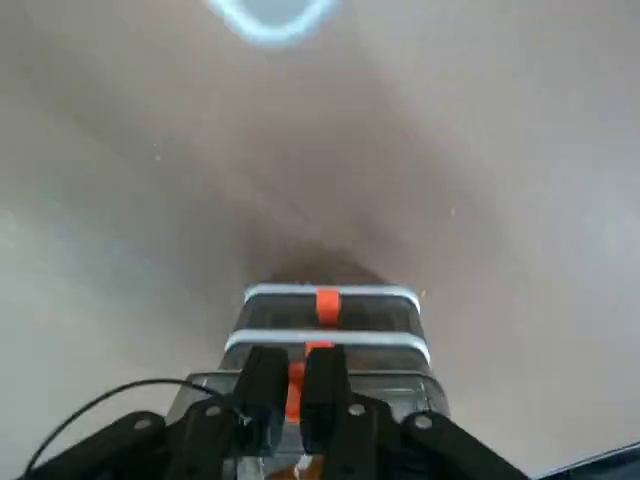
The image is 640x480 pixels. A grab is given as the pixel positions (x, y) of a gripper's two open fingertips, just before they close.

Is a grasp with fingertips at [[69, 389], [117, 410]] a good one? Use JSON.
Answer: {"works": true}

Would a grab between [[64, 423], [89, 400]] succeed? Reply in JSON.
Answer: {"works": false, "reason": "too_narrow"}

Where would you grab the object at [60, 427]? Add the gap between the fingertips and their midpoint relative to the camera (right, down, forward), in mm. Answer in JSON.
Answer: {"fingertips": [[66, 403], [90, 417]], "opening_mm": 28, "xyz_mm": [-248, 169, 388]}

